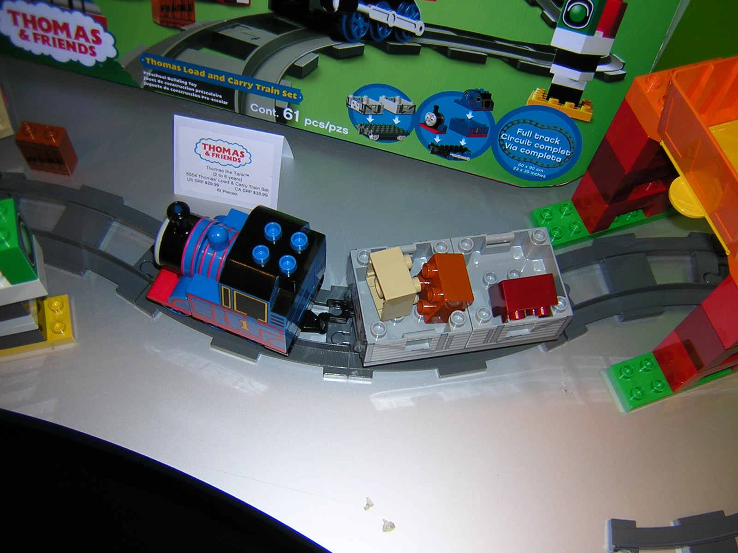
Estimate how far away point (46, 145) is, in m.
0.548
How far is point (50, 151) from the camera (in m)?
0.548
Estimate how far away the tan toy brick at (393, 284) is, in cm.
47.7
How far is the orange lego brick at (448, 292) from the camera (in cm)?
47.2
